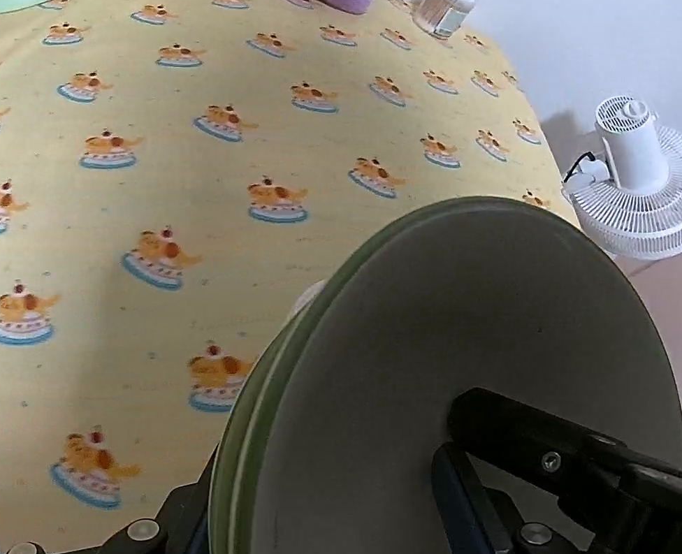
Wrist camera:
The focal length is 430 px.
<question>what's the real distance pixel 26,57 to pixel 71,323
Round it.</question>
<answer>25 cm</answer>
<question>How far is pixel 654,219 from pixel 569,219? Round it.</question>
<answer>31 cm</answer>
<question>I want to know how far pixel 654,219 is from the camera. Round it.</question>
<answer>56 cm</answer>
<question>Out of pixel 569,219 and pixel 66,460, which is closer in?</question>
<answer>pixel 66,460</answer>
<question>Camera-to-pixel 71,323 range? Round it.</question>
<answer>19 cm</answer>
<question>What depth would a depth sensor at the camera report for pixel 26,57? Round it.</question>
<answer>25 cm</answer>
